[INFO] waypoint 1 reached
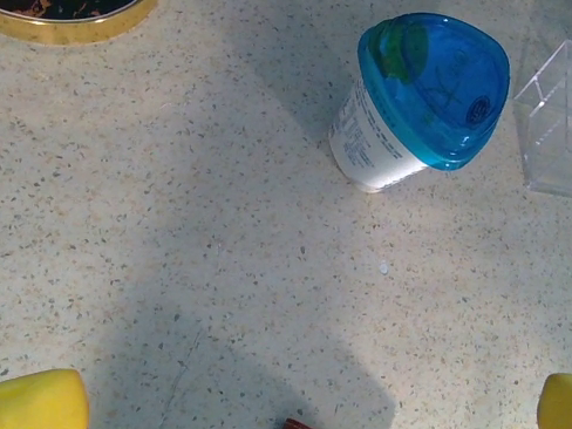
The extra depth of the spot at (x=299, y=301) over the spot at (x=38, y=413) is 225 mm.
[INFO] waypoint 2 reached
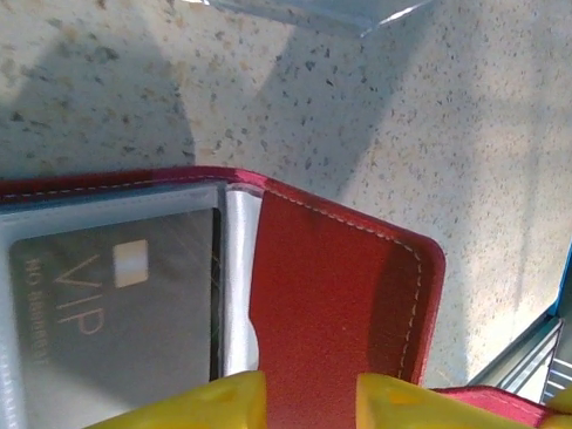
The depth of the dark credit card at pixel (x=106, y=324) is 112 mm.
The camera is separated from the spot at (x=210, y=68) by 131 mm.
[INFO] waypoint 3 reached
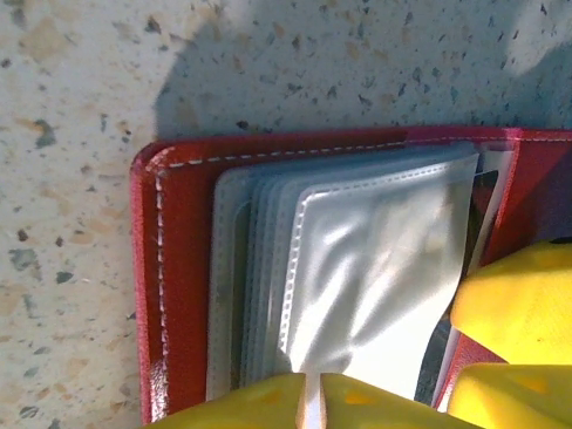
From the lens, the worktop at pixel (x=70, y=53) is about 59 mm away.
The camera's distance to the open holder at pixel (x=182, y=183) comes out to 70 mm.
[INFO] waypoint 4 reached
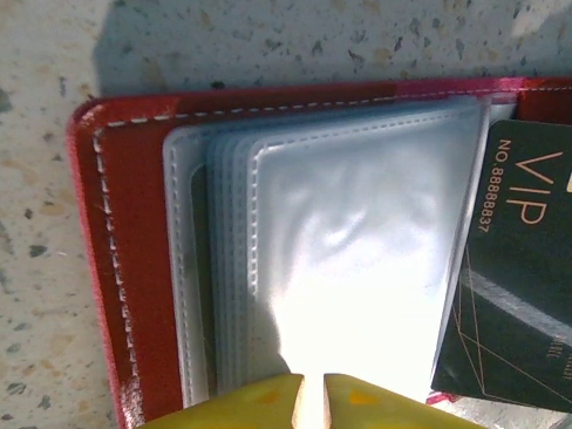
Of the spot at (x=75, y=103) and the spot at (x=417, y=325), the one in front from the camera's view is the spot at (x=75, y=103).
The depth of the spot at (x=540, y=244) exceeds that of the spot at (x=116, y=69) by 43 mm.
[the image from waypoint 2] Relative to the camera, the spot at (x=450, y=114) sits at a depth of 238 mm.
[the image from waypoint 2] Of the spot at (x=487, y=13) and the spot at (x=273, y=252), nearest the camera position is the spot at (x=273, y=252).
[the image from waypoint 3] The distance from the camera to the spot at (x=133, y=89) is 65 mm.
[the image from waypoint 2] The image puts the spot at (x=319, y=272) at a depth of 106 mm.
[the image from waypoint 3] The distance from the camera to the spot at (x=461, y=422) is 66 mm.
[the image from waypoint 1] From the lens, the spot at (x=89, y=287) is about 268 mm away.
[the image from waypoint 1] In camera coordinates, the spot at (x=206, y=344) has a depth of 278 mm.
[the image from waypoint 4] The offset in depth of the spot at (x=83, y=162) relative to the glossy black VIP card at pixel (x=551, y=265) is -45 mm.
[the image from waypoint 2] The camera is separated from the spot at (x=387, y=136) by 201 mm.
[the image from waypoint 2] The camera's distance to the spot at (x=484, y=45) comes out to 246 mm.
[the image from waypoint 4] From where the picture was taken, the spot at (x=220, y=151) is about 68 mm away.
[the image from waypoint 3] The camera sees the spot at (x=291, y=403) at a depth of 74 mm.
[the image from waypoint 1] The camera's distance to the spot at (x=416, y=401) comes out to 308 mm.
